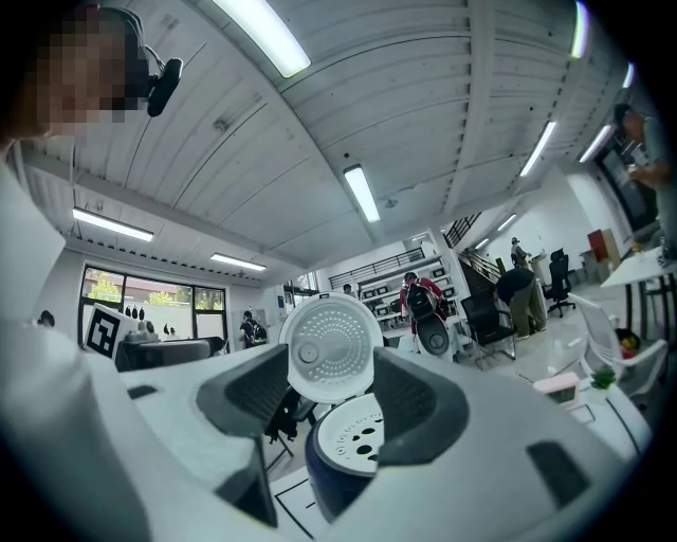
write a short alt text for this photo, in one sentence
a fisheye view from a gripper holding a round white perforated piece above a dark blue container, in a bright workspace with several people in the background.
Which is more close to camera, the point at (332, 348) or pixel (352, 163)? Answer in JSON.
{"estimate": "point at (332, 348)"}
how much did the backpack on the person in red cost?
there's no way to tell what the backpack cost from this photo.
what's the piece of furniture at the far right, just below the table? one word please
chair
